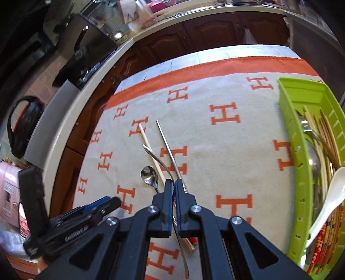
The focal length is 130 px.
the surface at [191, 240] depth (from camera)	0.134 m
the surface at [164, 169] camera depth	0.200 m
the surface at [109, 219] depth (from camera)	0.065 m
